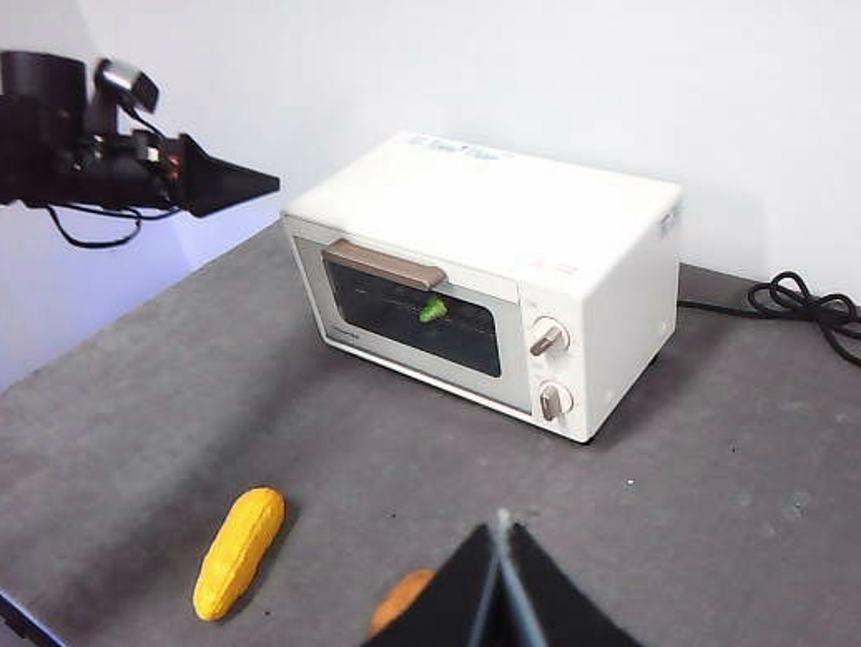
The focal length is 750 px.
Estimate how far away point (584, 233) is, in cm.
67.8
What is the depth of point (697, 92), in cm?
82.5
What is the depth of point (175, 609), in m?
0.66
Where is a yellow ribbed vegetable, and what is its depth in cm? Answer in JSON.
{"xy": [250, 528], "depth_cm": 67.8}
